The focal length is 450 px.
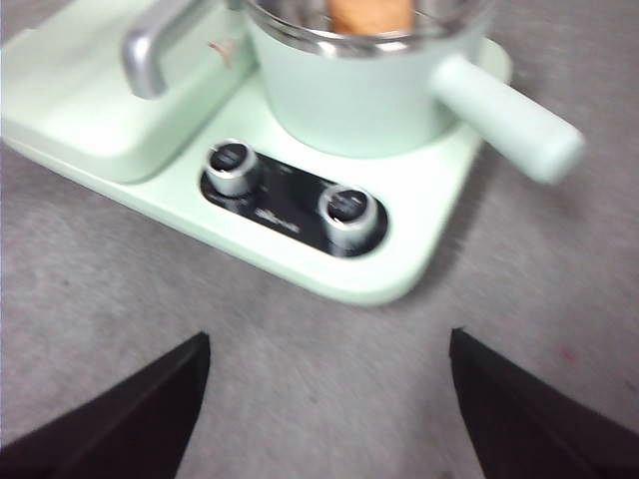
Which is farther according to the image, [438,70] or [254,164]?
[254,164]

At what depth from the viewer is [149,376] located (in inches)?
3.75

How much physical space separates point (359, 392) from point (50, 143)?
265 millimetres

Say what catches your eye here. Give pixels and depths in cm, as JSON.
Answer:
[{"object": "steamer", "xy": [349, 95], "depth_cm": 26.5}]

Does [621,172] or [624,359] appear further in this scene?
[621,172]

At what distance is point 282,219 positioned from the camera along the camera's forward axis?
0.287 metres

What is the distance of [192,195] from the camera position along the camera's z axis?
0.990ft

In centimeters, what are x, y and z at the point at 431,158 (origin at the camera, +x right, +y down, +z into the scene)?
(7.1, -5.4, 30.7)

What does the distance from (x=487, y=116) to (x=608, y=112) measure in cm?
22.5

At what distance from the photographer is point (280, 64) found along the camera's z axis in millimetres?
277

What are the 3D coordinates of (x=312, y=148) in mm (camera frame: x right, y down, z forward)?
(-11, -64, 321)

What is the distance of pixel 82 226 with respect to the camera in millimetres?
363

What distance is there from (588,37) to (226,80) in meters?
0.366

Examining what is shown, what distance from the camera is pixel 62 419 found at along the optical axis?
0.080m

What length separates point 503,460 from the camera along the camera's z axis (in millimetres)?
91

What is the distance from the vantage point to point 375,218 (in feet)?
0.892

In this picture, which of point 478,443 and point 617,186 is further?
point 617,186

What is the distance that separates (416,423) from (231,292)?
0.151 metres
